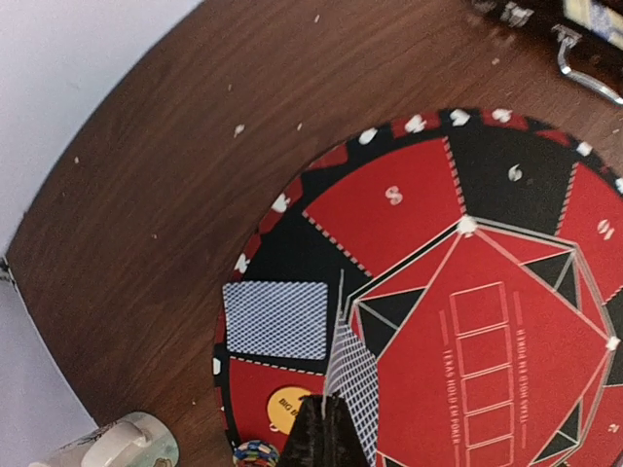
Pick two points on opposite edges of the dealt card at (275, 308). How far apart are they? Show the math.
Actual size: about 6.2 cm
Edge pixels: (274, 356), (276, 282)
Size in pixels = sqrt((276 - 274)^2 + (356 - 282)^2) = 74 px
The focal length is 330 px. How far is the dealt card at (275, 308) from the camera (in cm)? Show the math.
Depth = focal length * actual size / size in pixels = 330 * 6.2 / 74 = 27.6 cm
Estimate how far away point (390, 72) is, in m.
0.261
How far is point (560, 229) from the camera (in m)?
0.234
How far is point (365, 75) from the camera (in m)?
0.264
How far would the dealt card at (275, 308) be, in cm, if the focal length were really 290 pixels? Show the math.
Depth = focal length * actual size / size in pixels = 290 * 6.2 / 74 = 24.3 cm
